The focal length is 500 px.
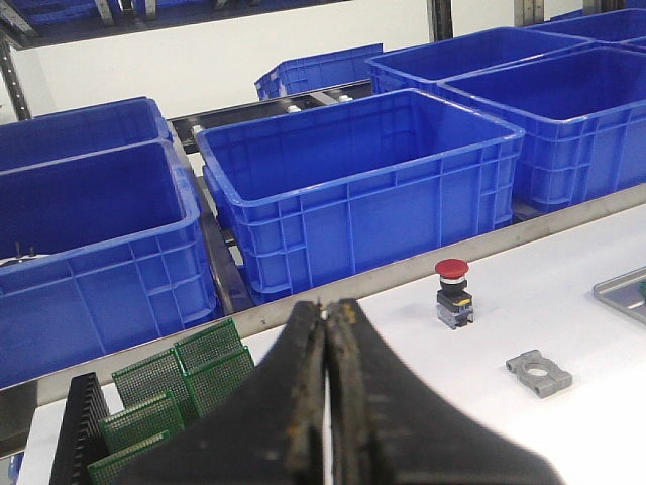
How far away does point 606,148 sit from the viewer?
758 mm

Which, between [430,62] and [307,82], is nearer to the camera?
[430,62]

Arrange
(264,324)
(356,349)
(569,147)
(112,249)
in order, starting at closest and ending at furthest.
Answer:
(356,349) → (112,249) → (264,324) → (569,147)

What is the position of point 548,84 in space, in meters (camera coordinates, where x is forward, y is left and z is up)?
(1.035, -0.463, 0.284)

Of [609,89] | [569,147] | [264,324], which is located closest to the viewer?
[264,324]

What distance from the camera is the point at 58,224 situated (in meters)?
0.780

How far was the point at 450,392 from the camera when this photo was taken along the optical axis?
0.493 m

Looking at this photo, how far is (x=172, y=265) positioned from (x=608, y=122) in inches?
25.31

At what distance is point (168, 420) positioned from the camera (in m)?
0.409

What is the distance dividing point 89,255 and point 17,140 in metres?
0.576

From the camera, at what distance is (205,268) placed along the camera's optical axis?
23.59 inches

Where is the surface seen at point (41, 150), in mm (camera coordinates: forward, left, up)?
(967, 542, 139)

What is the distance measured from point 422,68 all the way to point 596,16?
1.641 ft

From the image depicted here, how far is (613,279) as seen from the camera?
0.635 m

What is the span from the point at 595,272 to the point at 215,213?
578mm

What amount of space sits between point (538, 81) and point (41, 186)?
93.1cm

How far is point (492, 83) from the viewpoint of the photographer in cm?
98.8

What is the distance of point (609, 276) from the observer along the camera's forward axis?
649 mm

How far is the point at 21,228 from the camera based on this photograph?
2.504ft

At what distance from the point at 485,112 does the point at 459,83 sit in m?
0.166

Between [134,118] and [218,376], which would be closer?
[218,376]

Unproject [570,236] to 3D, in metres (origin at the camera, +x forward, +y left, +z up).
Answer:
(0.761, -0.375, -0.022)

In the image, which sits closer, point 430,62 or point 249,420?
point 249,420
